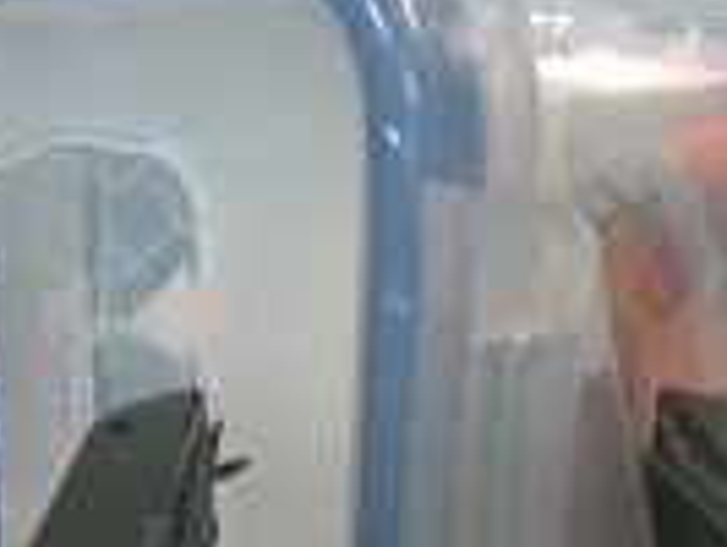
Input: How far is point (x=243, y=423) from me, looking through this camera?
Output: 4.0 inches
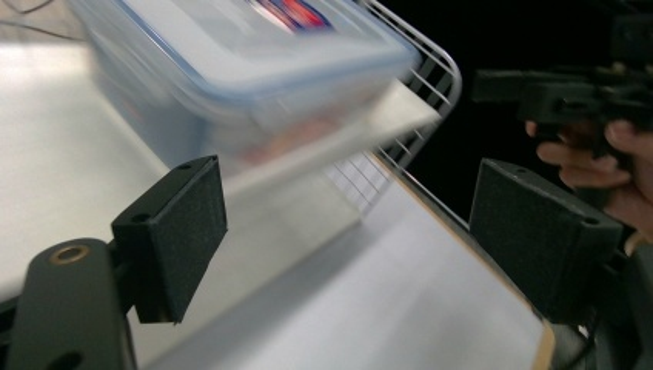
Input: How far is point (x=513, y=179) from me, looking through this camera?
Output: 3.5 inches
